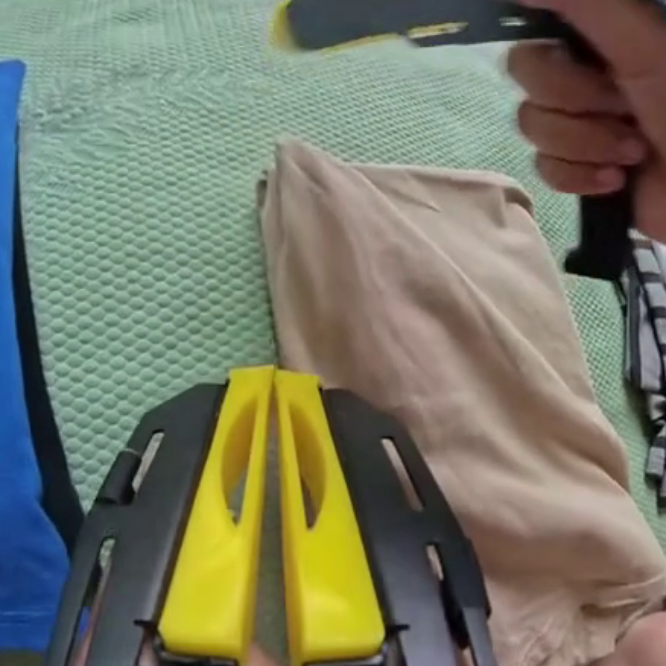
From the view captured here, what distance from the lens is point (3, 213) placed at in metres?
0.220

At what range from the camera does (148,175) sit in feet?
0.987

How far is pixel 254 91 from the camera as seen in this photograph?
1.232 ft

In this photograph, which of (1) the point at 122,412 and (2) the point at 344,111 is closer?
(1) the point at 122,412

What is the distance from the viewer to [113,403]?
0.793ft

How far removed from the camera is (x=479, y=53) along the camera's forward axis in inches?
24.01

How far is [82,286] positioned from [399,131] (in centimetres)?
35.0

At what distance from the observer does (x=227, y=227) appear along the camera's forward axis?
0.312 metres

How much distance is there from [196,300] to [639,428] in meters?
0.550

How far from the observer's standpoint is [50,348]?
0.771 ft

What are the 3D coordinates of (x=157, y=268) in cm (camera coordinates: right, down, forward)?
(-12.0, -4.8, 28.0)

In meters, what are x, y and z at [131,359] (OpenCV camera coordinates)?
(-0.130, 0.014, 0.255)

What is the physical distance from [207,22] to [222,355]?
382mm

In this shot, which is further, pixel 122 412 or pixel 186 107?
pixel 186 107

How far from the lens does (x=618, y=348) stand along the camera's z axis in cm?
49.8

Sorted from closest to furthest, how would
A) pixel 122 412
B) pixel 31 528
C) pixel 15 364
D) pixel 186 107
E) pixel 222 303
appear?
pixel 31 528 → pixel 15 364 → pixel 122 412 → pixel 222 303 → pixel 186 107

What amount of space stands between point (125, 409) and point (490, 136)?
0.526 m

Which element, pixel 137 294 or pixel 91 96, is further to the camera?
pixel 91 96

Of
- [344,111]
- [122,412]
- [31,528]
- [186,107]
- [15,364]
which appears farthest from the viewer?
[344,111]

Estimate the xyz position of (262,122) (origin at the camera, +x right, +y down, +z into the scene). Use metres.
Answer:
(-0.059, -0.193, 0.365)

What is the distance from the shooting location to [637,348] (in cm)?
48.3

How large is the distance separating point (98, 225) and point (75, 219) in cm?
1.9

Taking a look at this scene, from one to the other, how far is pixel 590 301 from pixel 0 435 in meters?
0.607
